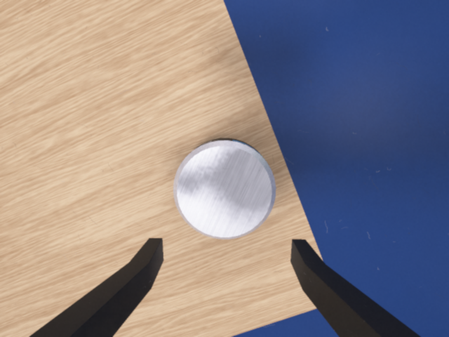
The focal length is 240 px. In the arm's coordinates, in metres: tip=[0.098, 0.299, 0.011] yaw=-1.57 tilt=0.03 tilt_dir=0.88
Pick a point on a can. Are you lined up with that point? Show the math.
Can: at (224, 188)
Spot straight below the gripper: (229, 198)
Offset right in the picture: about -0.004 m
Offset up in the picture: about 0.008 m
Picture right, in the arm's axes = (cos(yaw), sin(yaw)) = (cos(-1.57), sin(-1.57)) = (0.001, -1.000)
Picture up, in the arm's axes = (-sin(yaw), cos(yaw)) = (1.000, 0.001)
Move = offset right * picture right + offset up * picture up = -0.004 * (0.001, -1.000) + 0.008 * (1.000, 0.001) = (0.008, 0.004) m
New position = tip + move = (0.098, 0.299) + (0.008, 0.004) = (0.106, 0.303) m
Length of the move = sqrt(0.008^2 + 0.004^2) = 0.009 m
Lined up (within 0.02 m)? 0.009 < 0.02, so yes
